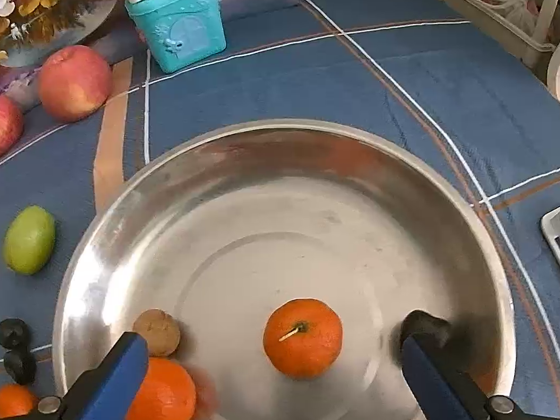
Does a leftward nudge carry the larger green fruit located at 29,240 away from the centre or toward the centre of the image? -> away from the centre
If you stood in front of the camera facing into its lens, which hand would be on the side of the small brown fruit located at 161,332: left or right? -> right
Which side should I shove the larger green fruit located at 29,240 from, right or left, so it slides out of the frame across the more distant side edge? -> left
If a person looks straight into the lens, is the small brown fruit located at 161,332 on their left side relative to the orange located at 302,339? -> no
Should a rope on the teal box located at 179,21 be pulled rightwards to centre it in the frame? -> yes
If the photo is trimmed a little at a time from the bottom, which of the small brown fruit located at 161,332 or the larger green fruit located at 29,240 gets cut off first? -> the small brown fruit
